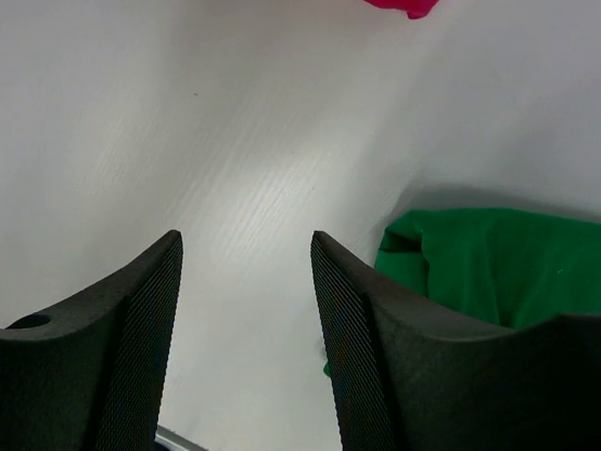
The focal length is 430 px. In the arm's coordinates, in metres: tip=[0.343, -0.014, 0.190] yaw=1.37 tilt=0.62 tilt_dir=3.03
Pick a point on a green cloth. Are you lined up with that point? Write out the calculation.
Green cloth: at (506, 267)
Where the gripper would land, going straight down: (261, 156)
Offset right in the image ≈ 0.172 m
Offset up in the image ≈ -0.068 m
Image right, in the arm's axes = (cos(yaw), sin(yaw)) = (cos(1.37), sin(1.37)) = (0.199, 0.980)
Image up, in the arm's axes = (-sin(yaw), cos(yaw)) = (-0.980, 0.199)
Move = offset right · image right + offset up · image up = 0.172 · (0.199, 0.980) + (-0.068) · (-0.980, 0.199) = (0.101, 0.155) m
Target = tip + move = (0.343, -0.014) + (0.101, 0.155) = (0.444, 0.141) m
Length of the move = √(0.101² + 0.155²) = 0.185 m
Lined up (within 0.02 m)? 0.185 ≥ 0.02, so no
